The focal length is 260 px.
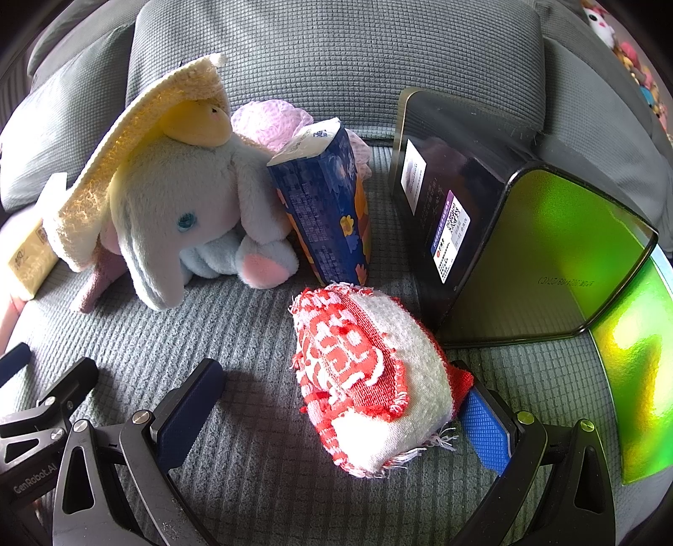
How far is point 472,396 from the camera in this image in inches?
3.09

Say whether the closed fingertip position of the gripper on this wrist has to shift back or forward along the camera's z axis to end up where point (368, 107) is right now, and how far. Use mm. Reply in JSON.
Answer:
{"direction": "forward", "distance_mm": 110}

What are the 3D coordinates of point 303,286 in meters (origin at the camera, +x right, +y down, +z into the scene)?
(-0.016, 0.000, 0.130)

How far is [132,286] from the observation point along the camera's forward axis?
0.130 meters

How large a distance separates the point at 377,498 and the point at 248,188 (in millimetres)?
122

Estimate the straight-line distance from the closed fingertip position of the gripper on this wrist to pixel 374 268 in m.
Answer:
0.051

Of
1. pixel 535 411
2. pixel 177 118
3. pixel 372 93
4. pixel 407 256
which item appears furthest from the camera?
pixel 372 93

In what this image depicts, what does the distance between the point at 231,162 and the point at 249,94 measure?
242 millimetres

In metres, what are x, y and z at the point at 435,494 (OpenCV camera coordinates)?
(0.037, 0.077, 0.067)

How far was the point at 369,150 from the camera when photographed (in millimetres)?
151

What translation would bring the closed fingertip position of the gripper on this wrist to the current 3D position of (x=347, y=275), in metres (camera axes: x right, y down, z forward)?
(0.005, -0.041, -0.013)

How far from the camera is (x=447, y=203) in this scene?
0.271ft

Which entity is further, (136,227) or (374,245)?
(374,245)

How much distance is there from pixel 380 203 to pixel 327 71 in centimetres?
18.0

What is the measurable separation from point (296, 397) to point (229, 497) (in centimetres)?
5.0

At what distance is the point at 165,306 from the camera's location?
89mm

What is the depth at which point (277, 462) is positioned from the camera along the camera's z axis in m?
0.077

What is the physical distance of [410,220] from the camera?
0.133 meters

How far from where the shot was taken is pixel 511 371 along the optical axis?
98 millimetres

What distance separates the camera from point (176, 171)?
0.223ft

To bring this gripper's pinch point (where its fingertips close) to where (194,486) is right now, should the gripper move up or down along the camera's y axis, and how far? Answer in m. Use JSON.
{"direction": "down", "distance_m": 0.040}

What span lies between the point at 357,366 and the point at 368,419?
0.015 meters

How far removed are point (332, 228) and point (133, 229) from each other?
7.4 cm

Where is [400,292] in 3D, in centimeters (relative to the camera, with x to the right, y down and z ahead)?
(3.3, 0.3, 12.7)

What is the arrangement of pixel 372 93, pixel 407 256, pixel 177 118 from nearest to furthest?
pixel 177 118 → pixel 407 256 → pixel 372 93

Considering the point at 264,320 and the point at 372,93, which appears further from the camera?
the point at 372,93

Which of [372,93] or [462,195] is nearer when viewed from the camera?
[462,195]
